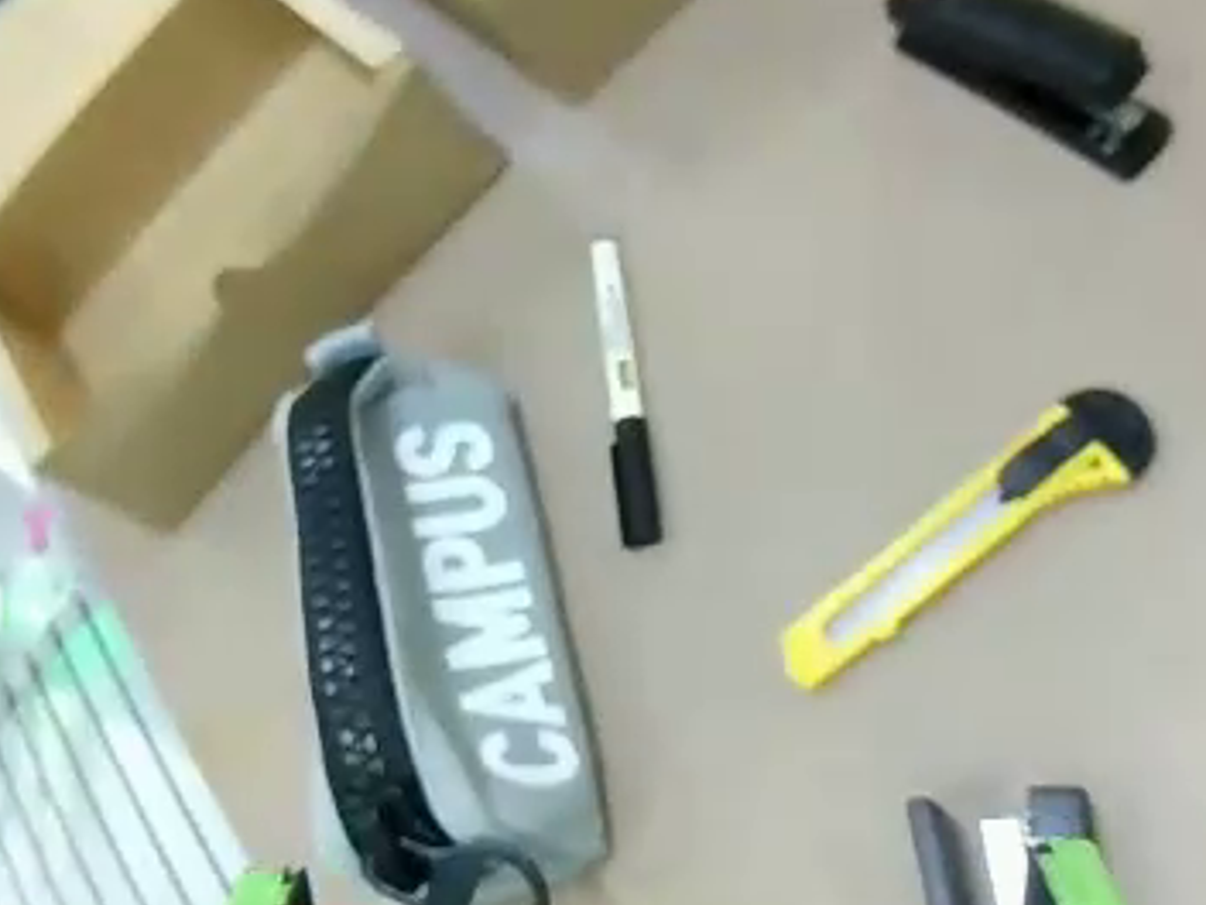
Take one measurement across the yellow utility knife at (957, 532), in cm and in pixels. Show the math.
True size ≈ 14.6 cm
Endpoints: (783, 647), (1141, 412)
Size in pixels = √((1141 - 783)² + (647 - 412)²) = 428 px
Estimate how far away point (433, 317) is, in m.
0.543
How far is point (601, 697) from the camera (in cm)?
45.1
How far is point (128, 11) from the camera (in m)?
0.599
